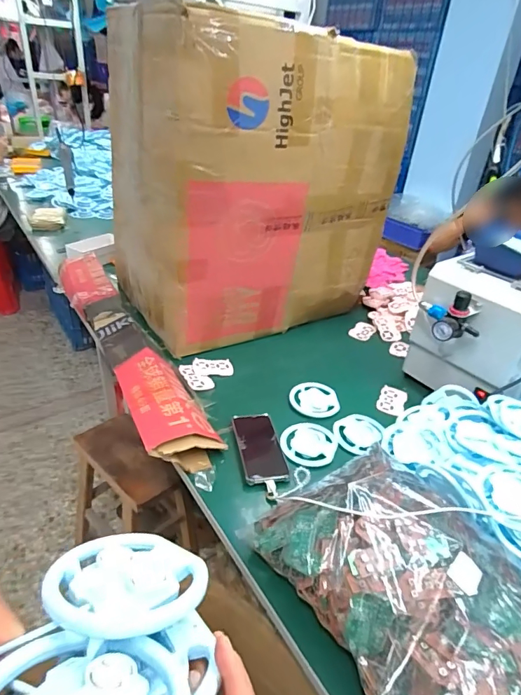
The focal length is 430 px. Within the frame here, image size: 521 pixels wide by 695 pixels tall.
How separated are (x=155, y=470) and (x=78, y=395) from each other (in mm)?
1009

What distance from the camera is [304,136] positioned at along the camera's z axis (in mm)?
855

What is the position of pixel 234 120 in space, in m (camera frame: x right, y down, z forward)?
(-0.046, -0.405, 0.768)

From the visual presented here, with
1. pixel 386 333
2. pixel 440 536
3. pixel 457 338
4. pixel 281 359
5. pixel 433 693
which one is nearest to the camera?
pixel 433 693

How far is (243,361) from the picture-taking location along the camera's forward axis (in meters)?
1.006

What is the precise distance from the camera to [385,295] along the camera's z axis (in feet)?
4.423

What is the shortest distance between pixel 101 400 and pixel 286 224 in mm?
1352

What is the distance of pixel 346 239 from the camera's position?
1.048m

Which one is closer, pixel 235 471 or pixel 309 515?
pixel 309 515

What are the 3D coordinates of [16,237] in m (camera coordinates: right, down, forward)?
(-1.212, -0.548, 2.140)

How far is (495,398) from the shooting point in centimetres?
80.9

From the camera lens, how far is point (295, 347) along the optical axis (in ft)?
3.452

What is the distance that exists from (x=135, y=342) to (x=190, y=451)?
307 mm

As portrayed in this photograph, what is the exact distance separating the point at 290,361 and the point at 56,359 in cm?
152.8

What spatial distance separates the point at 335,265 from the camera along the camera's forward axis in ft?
3.517

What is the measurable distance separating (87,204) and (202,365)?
3.878ft

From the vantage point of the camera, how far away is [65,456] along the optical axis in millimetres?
1634

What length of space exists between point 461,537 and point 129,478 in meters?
0.791

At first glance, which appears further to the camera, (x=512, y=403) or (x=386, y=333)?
(x=386, y=333)

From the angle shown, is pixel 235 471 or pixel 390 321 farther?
pixel 390 321

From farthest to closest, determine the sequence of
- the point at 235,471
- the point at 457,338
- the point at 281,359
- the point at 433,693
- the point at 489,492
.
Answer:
the point at 281,359, the point at 457,338, the point at 235,471, the point at 489,492, the point at 433,693

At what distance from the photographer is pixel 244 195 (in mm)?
850

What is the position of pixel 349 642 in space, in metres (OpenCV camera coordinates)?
(0.099, 0.327, 0.477)
